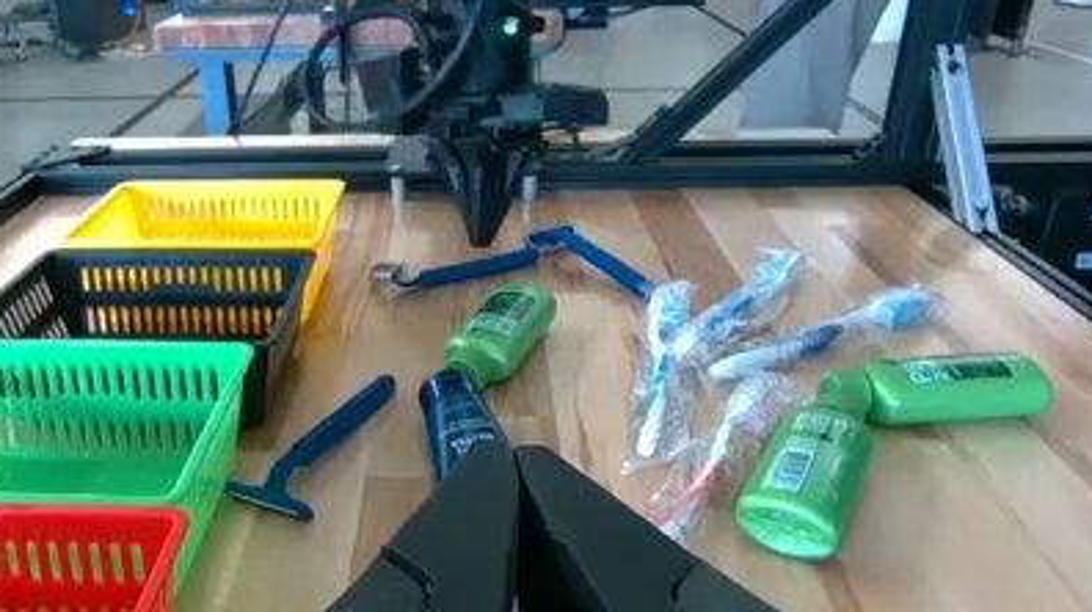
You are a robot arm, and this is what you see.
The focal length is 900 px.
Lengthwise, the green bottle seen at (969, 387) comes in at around 98 mm.
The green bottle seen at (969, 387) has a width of 32 mm.
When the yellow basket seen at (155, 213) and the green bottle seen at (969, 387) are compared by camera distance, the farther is the yellow basket.
